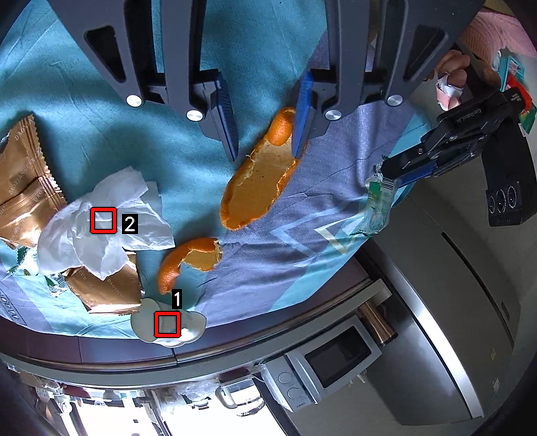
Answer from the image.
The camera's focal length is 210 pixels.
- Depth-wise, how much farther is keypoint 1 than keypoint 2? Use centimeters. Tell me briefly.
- 9.5 centimeters behind.
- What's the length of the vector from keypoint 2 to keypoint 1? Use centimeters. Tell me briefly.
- Around 15.8 centimeters, point to point.
